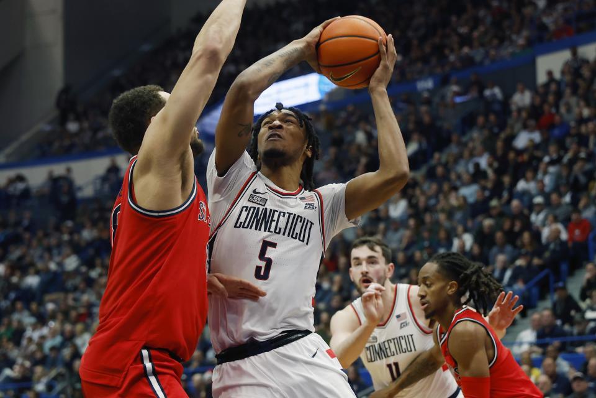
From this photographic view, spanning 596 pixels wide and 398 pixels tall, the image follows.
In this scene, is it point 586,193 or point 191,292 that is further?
point 586,193

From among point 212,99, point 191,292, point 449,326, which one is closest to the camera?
point 191,292

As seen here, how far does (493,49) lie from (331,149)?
14.8 ft

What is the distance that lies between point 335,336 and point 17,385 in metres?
10.9

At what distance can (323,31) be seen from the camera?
13.5 feet

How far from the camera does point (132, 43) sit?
96.8 feet

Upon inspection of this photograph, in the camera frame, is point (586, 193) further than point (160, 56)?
No

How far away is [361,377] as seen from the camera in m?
10.1

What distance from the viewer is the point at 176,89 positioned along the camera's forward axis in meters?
2.99

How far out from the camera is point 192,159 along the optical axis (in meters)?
3.12

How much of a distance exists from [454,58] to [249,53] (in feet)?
28.0

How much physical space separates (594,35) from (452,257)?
12.5 meters

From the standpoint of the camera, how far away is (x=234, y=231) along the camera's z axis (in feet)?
12.0

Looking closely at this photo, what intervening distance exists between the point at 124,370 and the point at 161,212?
0.64 m

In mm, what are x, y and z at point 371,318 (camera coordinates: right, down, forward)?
(423, 683, 4309)

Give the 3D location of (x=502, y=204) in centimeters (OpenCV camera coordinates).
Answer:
(348, 9, 1276)

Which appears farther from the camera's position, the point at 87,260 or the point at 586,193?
the point at 87,260

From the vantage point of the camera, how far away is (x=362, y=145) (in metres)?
17.7

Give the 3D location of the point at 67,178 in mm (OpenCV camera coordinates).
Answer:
(-6948, -609, 22641)

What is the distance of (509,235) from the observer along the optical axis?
11.5 metres

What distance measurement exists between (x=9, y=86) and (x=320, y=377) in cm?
2669

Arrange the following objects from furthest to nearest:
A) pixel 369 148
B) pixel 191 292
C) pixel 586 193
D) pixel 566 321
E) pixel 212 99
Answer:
1. pixel 212 99
2. pixel 369 148
3. pixel 586 193
4. pixel 566 321
5. pixel 191 292

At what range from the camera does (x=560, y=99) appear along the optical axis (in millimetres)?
14414
